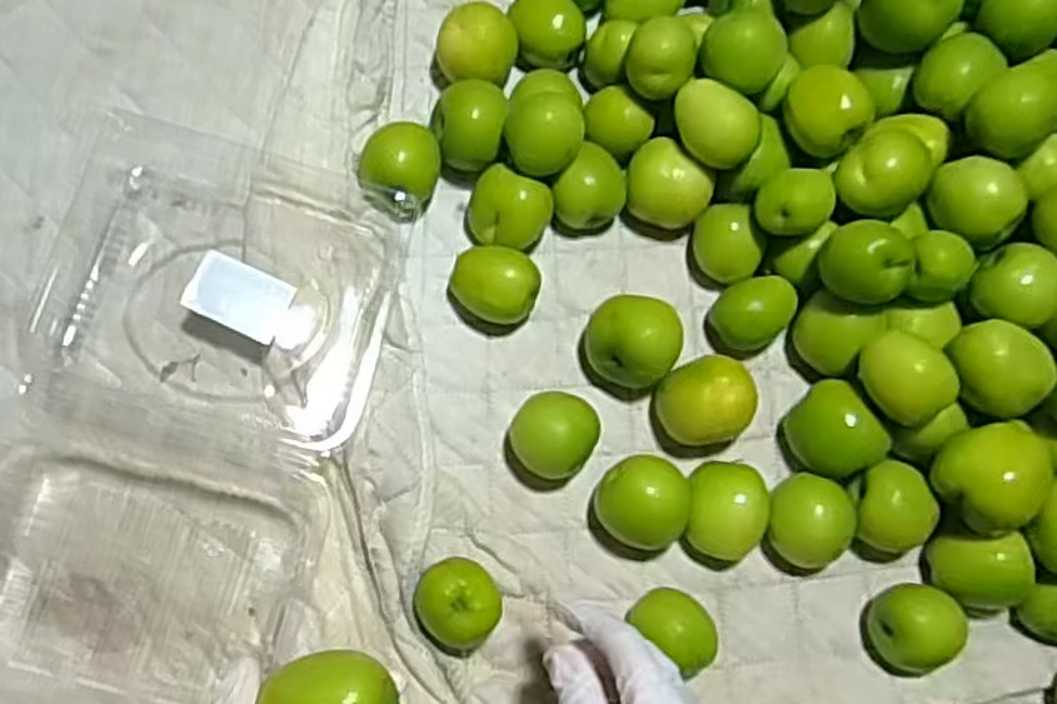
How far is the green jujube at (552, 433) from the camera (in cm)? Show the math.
Opposite edges: (505, 438), (599, 438)
Real size: about 5.7 cm
Size in the image = 599 - 505 = 94 px
Focal length: about 910 px
Depth = focal length * real size / size in the image = 910 * 5.7 / 94 = 55.2 cm
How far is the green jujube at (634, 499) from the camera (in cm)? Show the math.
Opposite edges: (589, 505), (691, 505)
Real size: about 6.1 cm
Size in the image = 691 - 589 = 102 px
Depth = focal length * real size / size in the image = 910 * 6.1 / 102 = 54.4 cm
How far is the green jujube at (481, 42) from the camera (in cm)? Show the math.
Opposite edges: (436, 42), (518, 42)
Real size: about 5.5 cm
Size in the image = 518 - 436 = 82 px
Depth = focal length * real size / size in the image = 910 * 5.5 / 82 = 61.0 cm
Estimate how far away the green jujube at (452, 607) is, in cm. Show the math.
Opposite edges: (459, 557), (459, 656)
Real size: about 5.7 cm
Size in the image = 656 - 557 = 99 px
Depth = focal length * real size / size in the image = 910 * 5.7 / 99 = 52.4 cm
